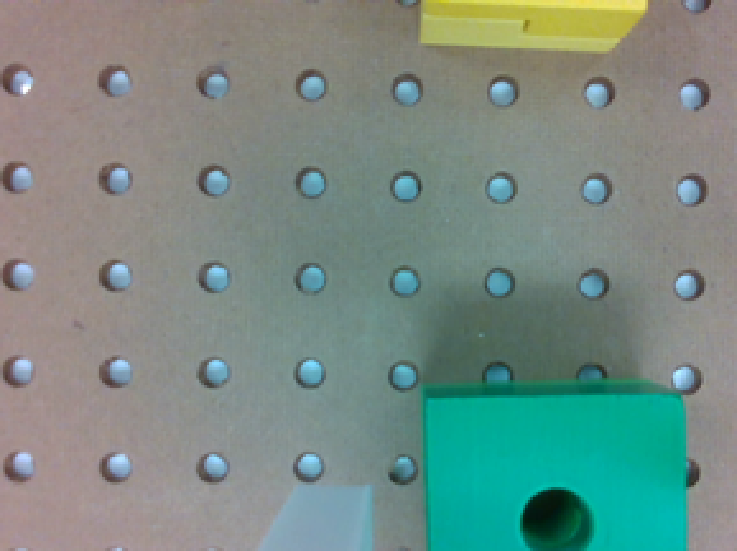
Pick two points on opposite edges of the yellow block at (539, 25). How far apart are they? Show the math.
Physical span ≈ 5.0 cm
Endpoints: (422, 25), (633, 25)
Span in pixels = 633 − 422 = 211 px
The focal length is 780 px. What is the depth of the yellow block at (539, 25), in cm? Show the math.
Depth = focal length × physical span ÷ span in pixels = 780 × 5.0 ÷ 211 = 18.5 cm
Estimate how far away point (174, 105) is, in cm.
20.5
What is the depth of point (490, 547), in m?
0.180
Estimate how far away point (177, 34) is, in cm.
20.5
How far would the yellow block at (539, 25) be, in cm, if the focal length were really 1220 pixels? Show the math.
Depth = focal length × physical span ÷ span in pixels = 1220 × 5.0 ÷ 211 = 28.9 cm
